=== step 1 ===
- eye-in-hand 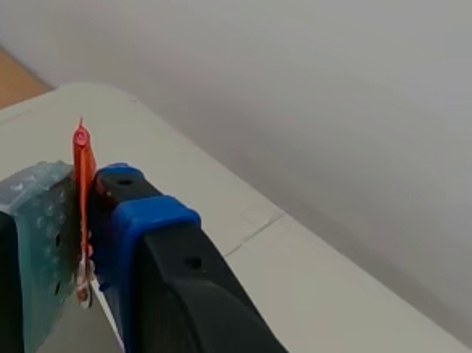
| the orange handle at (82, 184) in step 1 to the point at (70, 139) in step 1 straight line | 0.504 m. |
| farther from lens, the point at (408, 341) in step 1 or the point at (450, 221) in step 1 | The point at (450, 221) in step 1. |
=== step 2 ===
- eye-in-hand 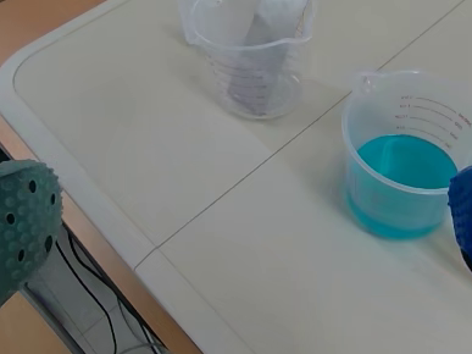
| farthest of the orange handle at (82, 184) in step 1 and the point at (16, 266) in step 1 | The orange handle at (82, 184) in step 1. |
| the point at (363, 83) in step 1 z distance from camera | 0.662 m. |
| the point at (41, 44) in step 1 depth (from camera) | 0.995 m. |
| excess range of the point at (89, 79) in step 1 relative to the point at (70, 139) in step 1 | 0.341 m. |
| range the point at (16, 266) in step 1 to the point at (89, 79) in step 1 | 0.886 m. |
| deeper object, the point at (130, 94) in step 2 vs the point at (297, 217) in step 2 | The point at (130, 94) in step 2. |
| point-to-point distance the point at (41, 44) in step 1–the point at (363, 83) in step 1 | 0.568 m. |
